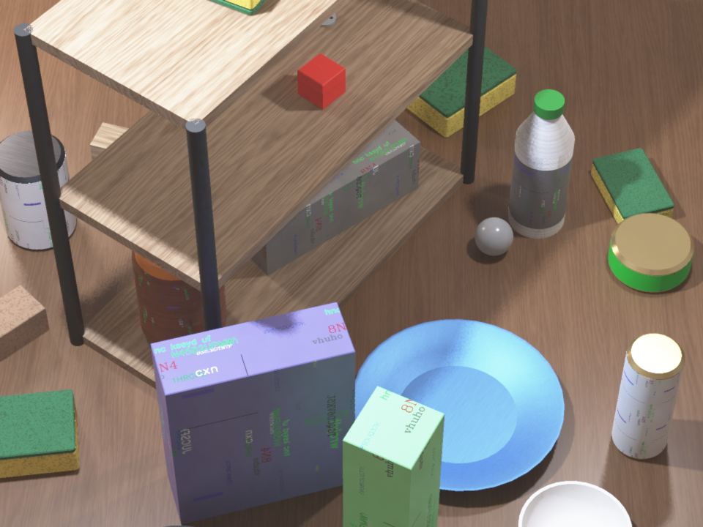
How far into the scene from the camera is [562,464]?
1.78m

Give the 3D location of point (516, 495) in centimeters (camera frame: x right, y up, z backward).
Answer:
(15.5, -21.8, -176.0)

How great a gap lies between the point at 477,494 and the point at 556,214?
341 millimetres

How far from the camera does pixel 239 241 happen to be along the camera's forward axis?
1680 millimetres

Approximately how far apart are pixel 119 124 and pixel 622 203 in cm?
56.0

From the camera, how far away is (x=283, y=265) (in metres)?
1.92

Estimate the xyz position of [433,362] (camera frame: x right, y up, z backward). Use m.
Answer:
(0.081, -0.098, -1.853)

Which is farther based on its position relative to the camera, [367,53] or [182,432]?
[367,53]

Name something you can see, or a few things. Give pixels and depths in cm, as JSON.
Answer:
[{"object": "cube", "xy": [321, 80], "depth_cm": 176.7}, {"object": "ball", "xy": [493, 236], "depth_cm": 192.4}]

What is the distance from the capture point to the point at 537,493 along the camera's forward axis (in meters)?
1.73

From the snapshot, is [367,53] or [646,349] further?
[367,53]

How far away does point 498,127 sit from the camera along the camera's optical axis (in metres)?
2.08

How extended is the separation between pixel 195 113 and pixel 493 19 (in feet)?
2.52

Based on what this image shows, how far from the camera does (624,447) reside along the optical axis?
177.8 cm

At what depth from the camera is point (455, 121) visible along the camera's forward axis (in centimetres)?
205.4

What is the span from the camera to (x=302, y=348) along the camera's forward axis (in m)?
1.62

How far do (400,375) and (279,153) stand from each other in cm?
25.8
